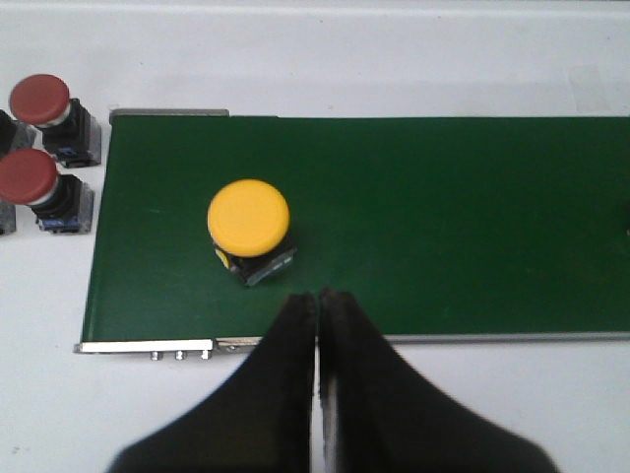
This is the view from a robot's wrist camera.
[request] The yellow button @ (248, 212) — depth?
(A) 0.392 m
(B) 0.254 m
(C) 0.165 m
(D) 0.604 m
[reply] B
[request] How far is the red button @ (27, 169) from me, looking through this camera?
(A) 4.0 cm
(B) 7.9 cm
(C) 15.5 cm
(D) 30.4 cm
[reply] D
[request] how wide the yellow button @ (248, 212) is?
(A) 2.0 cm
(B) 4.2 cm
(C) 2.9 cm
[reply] B
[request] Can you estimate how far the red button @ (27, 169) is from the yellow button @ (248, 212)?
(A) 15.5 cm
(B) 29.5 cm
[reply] A
